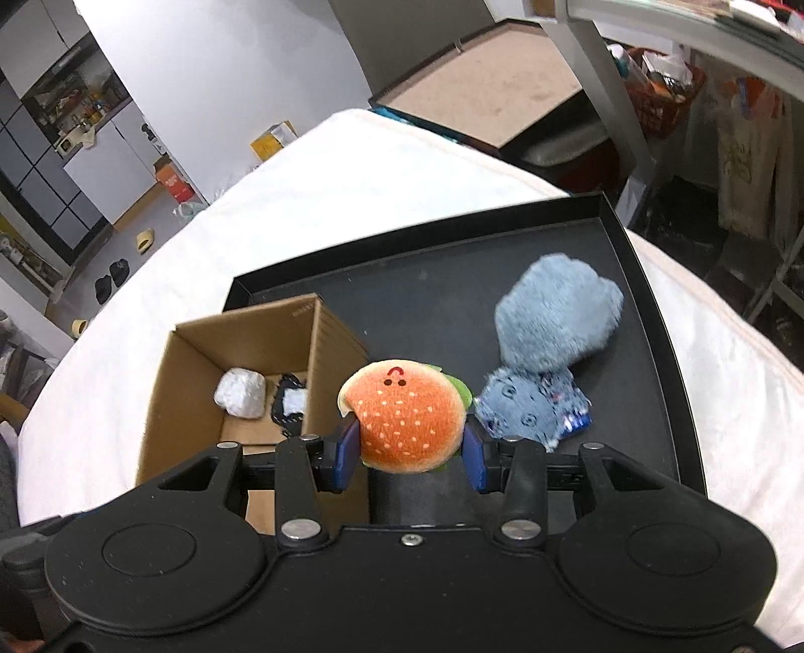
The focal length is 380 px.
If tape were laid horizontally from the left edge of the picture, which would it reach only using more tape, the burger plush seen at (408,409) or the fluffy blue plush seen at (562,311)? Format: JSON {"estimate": "the fluffy blue plush"}
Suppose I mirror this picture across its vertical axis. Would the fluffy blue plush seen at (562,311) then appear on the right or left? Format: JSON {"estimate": "left"}
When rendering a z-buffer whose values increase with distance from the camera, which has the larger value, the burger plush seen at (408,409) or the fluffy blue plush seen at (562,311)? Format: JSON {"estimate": "the fluffy blue plush"}
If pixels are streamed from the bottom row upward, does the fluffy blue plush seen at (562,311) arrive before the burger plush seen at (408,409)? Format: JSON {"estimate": "no"}
